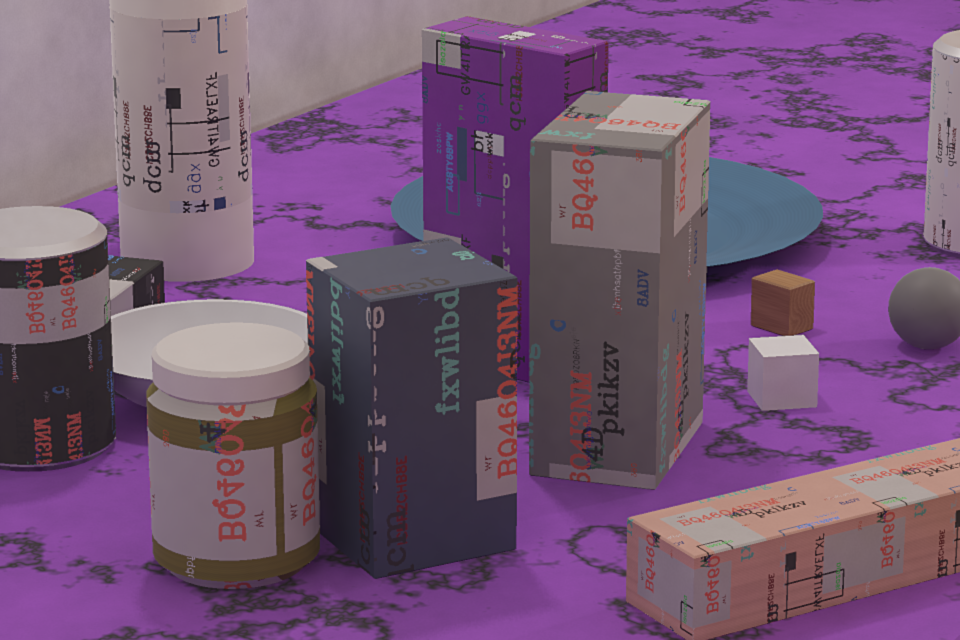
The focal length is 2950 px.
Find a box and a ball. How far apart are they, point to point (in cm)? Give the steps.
Box: pixel (617, 287), depth ≈ 133.1 cm
Ball: pixel (926, 308), depth ≈ 151.7 cm
Difference across the image ≈ 16.8 cm
Depth difference = 151.7 - 133.1 = 18.6 cm
Total distance = √(difference across the image² + depth difference²) = √(16.8² + 18.6²) = 25.1 cm
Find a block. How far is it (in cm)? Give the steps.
Location: (782, 303)
Edge pixels: (751, 302), (813, 303)
Span in the image = √((813 - 751)² + (303 - 302)²) = 62 px
Physical span ≈ 3.3 cm
Distance from the camera = focal length × physical span / span in the image = 2950 × 3.3 / 62 = 157.0 cm
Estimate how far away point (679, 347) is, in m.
1.375
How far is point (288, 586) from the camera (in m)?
1.255
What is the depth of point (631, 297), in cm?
133.0
